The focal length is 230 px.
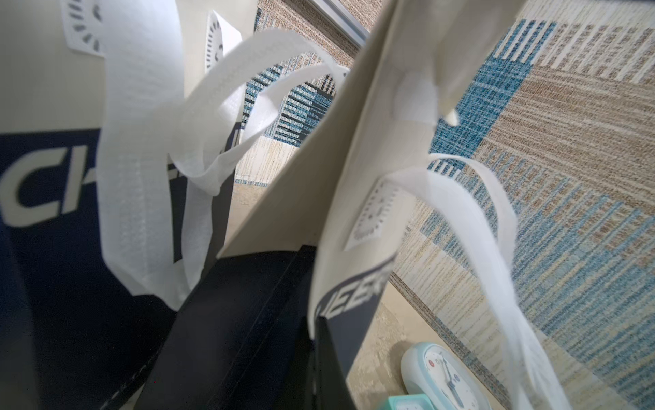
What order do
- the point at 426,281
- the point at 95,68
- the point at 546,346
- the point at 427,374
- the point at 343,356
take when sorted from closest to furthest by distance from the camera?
the point at 95,68
the point at 343,356
the point at 427,374
the point at 546,346
the point at 426,281

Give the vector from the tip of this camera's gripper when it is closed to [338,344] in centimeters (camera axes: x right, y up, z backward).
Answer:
(0.9, -0.7, -0.2)

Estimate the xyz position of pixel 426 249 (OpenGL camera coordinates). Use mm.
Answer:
(243, -104, -509)

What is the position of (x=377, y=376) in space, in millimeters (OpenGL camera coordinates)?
(72, -198, -273)

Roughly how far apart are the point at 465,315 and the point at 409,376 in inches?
9.77

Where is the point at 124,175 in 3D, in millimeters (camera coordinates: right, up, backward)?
(-70, 8, -83)

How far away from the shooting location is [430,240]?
50.4 centimetres

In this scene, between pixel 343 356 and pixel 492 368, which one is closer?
pixel 343 356

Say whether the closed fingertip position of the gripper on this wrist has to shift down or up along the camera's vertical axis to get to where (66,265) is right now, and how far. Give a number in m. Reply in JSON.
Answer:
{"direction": "up", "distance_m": 0.027}

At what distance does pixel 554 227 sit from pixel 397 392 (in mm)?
344

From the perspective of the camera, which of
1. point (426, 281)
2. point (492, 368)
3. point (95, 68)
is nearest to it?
point (95, 68)

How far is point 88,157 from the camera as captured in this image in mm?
74

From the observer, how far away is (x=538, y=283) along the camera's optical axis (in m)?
0.37

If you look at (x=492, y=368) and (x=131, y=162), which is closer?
(x=131, y=162)

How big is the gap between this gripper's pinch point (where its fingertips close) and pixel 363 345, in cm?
25.5

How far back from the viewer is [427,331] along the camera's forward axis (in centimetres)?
39.5

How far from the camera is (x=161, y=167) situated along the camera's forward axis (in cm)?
9.3

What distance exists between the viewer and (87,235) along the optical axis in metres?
0.08

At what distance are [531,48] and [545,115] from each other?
0.380 feet

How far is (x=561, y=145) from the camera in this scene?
361 millimetres

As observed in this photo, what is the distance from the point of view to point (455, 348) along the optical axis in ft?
1.46

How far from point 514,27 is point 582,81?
5.77 inches

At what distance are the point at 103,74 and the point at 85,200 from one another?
0.129 feet

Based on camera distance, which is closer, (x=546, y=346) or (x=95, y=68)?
(x=95, y=68)

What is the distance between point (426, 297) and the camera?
1.649ft

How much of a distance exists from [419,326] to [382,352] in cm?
12.9

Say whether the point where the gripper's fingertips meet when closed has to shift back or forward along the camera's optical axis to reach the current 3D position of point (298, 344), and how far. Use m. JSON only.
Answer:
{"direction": "back", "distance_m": 0.018}
